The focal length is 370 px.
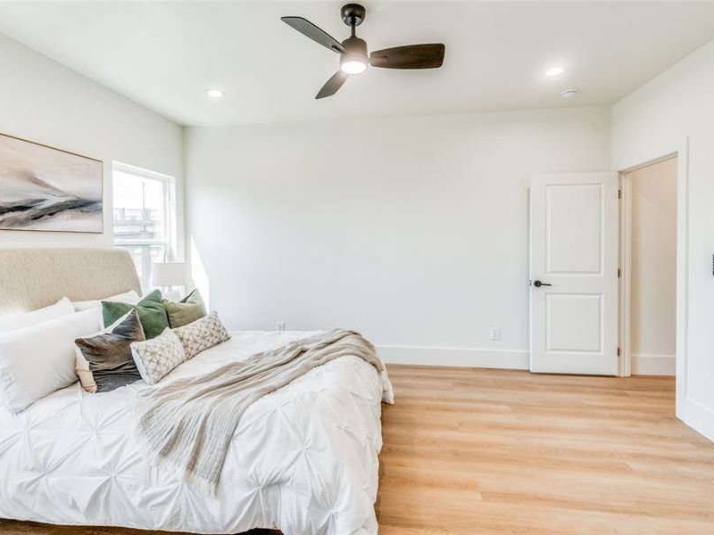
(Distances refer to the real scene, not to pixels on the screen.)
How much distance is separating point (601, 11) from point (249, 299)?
3.85 metres

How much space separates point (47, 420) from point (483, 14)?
304 cm

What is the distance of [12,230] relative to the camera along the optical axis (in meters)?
2.41

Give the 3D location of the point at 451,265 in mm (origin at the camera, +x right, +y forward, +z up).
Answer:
(994, 3955, 24)

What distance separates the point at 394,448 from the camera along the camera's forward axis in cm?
234

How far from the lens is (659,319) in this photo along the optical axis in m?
3.63

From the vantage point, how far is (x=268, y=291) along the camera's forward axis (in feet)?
14.0

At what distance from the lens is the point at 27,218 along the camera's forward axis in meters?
2.50

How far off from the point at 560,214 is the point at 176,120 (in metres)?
4.09

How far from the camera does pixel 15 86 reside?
244cm

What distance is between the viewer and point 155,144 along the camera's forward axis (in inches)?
149

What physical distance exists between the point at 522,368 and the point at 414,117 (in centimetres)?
284

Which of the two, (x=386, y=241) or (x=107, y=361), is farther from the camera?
(x=386, y=241)

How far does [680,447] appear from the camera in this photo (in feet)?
7.75

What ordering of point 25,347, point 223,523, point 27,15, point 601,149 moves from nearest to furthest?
1. point 223,523
2. point 25,347
3. point 27,15
4. point 601,149

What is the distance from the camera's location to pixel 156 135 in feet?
12.5

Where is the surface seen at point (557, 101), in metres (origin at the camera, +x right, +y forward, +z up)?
(1.88, 3.52, 1.56)

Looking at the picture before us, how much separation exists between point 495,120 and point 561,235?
1329 mm

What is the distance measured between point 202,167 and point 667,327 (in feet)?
16.8

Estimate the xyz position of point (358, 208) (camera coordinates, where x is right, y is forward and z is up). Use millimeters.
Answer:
(15, 4074, 646)

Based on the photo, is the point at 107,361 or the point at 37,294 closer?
the point at 107,361

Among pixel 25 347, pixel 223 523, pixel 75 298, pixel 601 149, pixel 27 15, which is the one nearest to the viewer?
pixel 223 523

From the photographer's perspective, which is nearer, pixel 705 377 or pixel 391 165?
pixel 705 377
